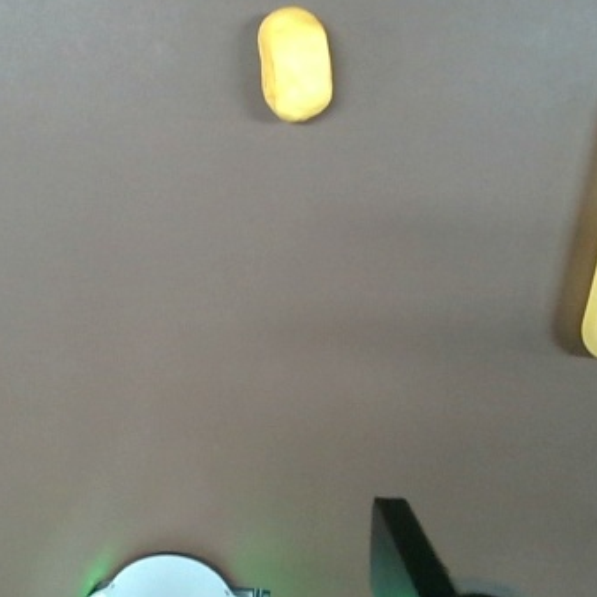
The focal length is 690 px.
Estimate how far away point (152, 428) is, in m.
0.708
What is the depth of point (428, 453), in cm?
70.1
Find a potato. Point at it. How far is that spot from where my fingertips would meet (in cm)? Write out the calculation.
Where the fingertips would meet: pixel (170, 543), depth: about 16.4 cm
Potato: pixel (292, 37), depth: about 55.3 cm
Ahead = object depth - fingertip depth = 55.3 - 16.4 = 38.9 cm
Right of the fingertips: about 7.4 cm
Down from the fingertips: about -26.2 cm
Straight-line distance = sqrt(ahead^2 + right^2 + down^2) = sqrt(38.9^2 + 7.4^2 + (-26.2)^2) = 47.5 cm
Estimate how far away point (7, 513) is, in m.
0.743
